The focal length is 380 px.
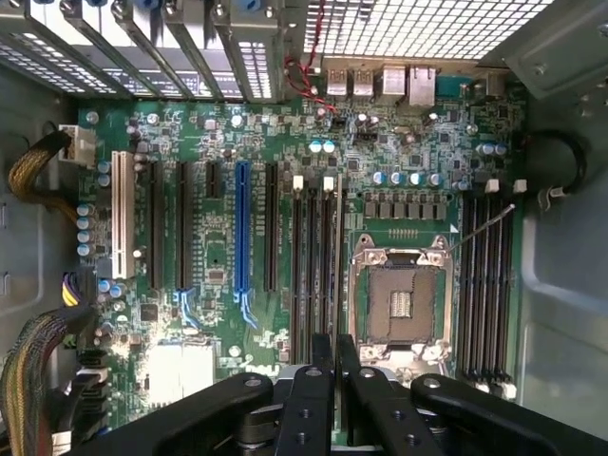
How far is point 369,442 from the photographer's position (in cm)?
8.7

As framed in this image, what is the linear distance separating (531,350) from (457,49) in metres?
0.213

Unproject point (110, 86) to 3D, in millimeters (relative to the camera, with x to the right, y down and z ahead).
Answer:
(-122, -92, 235)

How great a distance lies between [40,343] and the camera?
18.6 centimetres

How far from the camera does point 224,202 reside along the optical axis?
0.875 feet

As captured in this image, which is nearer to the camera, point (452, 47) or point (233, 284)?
point (452, 47)

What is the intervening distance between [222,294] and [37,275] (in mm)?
116

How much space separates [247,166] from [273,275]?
7.8cm

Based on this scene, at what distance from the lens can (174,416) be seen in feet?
0.271

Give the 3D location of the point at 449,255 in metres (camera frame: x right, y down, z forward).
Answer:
(0.108, 0.017, 0.274)

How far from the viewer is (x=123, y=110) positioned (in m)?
0.260

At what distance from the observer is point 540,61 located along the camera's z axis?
0.652 feet

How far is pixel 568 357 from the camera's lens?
0.232 m

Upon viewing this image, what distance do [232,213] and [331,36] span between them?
131 mm

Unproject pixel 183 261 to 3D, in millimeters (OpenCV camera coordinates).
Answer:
(-83, 20, 258)

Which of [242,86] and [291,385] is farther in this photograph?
[242,86]

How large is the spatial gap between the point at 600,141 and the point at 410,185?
0.365 ft

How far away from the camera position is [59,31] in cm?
16.4

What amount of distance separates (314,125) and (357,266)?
10.5cm

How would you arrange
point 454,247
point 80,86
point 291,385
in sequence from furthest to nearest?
1. point 454,247
2. point 80,86
3. point 291,385

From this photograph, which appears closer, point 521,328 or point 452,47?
point 452,47

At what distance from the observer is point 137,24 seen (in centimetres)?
15.8

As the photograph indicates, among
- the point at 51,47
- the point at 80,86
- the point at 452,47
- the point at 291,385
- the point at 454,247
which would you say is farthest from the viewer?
the point at 454,247
